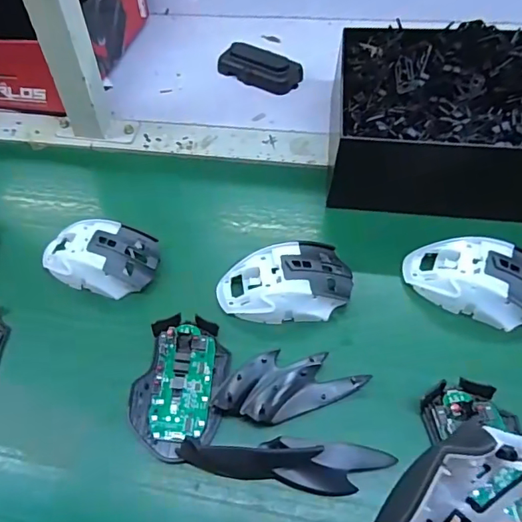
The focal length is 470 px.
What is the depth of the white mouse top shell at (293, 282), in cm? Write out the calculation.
Edges: (216, 288), (353, 278)
Physical span ≈ 12.1 cm
Span in pixels = sqrt((353 - 216)^2 + (288 - 278)^2) = 137 px
Distance from the camera = focal length * physical span / span in pixels = 470 * 12.1 / 137 = 41.5 cm
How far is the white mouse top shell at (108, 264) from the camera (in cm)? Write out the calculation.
Edges: (49, 243), (156, 272)
Physical span ≈ 10.6 cm
Span in pixels = sqrt((156 - 49)^2 + (272 - 243)^2) = 111 px
Distance from the camera = focal length * physical span / span in pixels = 470 * 10.6 / 111 = 44.9 cm
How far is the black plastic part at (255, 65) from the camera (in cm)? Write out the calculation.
Edges: (220, 55), (301, 82)
Physical span ≈ 10.8 cm
Span in pixels = sqrt((301 - 220)^2 + (82 - 55)^2) = 85 px
Distance from the camera = focal length * physical span / span in pixels = 470 * 10.8 / 85 = 59.7 cm
